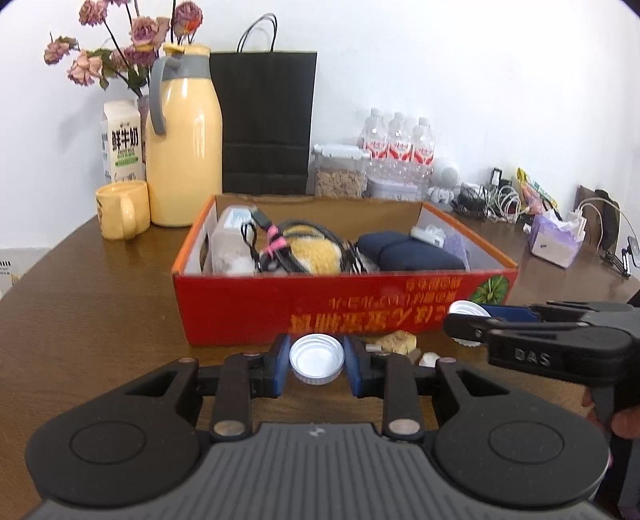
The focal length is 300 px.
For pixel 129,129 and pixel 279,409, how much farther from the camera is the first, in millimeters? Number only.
261
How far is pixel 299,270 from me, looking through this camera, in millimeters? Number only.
270
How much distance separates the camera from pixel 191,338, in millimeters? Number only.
229
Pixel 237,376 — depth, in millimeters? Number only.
83
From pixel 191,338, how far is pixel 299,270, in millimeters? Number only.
112
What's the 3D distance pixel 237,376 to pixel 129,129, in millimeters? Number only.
588
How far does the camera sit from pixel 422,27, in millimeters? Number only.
552
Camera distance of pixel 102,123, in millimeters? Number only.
432
